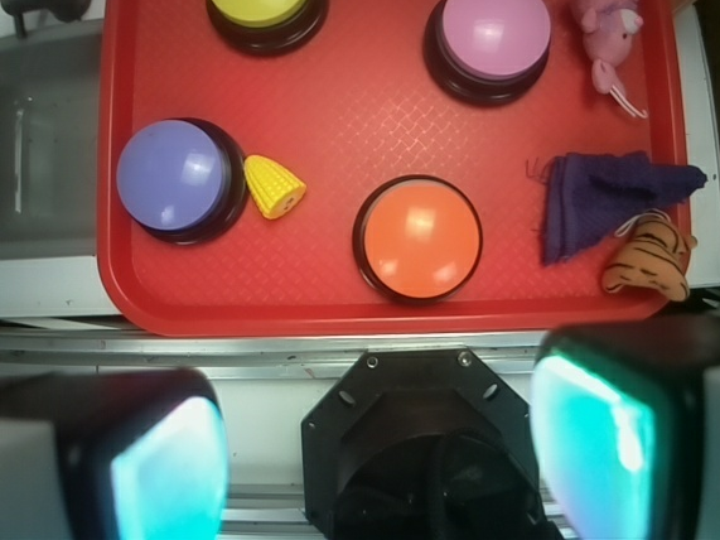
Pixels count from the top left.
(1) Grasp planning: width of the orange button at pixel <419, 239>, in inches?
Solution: 3.2
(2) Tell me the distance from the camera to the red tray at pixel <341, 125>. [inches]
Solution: 11.5
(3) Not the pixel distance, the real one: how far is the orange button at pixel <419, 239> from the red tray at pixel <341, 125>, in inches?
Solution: 4.0
